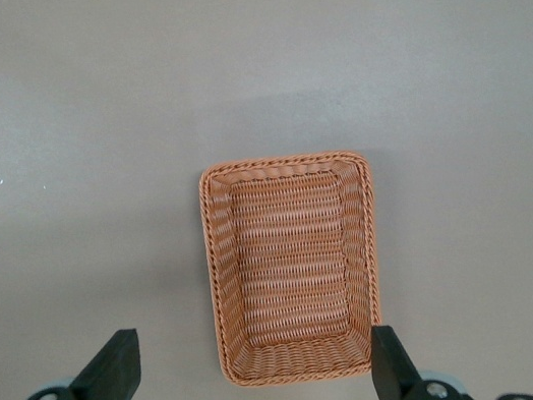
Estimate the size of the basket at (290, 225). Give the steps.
Actual size ≈ 32.7 cm
Edge pixels: (282, 158), (304, 381)
Size in the image = √((304 − 282)² + (381 − 158)²) = 224 px
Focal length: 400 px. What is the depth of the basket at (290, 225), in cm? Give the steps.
Depth = focal length × actual size ÷ size in the image = 400 × 32.7 ÷ 224 = 58.4 cm
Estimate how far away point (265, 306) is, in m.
0.64
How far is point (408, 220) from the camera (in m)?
0.63
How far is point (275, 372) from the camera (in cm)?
58.9
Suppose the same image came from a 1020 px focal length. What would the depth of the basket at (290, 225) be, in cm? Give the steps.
Depth = focal length × actual size ÷ size in the image = 1020 × 32.7 ÷ 224 = 148.9 cm
